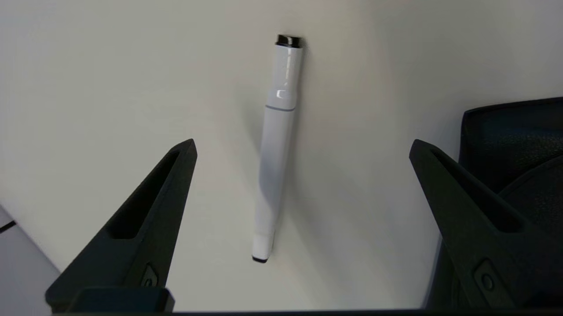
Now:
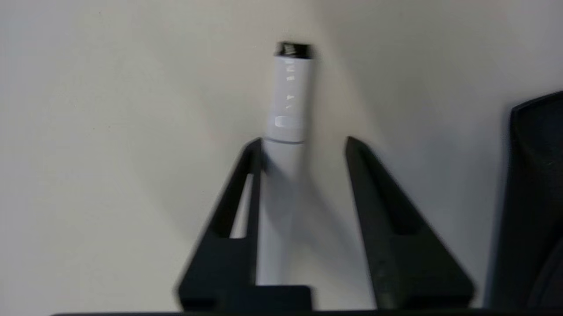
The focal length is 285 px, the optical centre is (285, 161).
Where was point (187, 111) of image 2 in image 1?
[235, 84]
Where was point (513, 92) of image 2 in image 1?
[464, 101]
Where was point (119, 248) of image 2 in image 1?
hidden
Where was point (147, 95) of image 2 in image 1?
[208, 69]
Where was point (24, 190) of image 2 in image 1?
[103, 128]
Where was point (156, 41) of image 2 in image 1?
[222, 32]
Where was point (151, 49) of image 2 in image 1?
[218, 37]
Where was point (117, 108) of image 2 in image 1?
[185, 75]
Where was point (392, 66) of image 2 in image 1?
[382, 71]
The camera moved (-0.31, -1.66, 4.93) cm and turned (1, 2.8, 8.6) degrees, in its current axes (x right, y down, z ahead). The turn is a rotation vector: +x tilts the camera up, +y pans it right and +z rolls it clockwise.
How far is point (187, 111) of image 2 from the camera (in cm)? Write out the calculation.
Match in image 1: (235, 84)
Lens distortion: small
Corrected for the turn = (235, 84) rotated by (-1, -2.8, -8.6) degrees = (210, 98)
Shift in x = 210 - 187 = 23 px
Pixels from centre = 210 - 285 = -75 px
Depth = (focal length · move right - pixels from centre · move ahead) / shift = (285 · (-0.31) - (-75) · 4.93) / 23 = (-88.35 - (-369.75)) / 23 = 281.4 / 23 = 12.2 cm
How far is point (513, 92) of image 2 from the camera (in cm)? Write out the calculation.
Match in image 1: (464, 101)
Lens distortion: small
Corrected for the turn = (464, 101) rotated by (-1, -2.8, -8.6) degrees = (434, 84)
Shift in x = 434 - 513 = -79 px
Pixels from centre = 434 - 285 = 149 px
Depth = (focal length · move right - pixels from centre · move ahead) / shift = (285 · (-0.31) - 149 · 4.93) / (-79) = (-88.35 - 734.57) / (-79) = -822.92 / (-79) = 10.4 cm
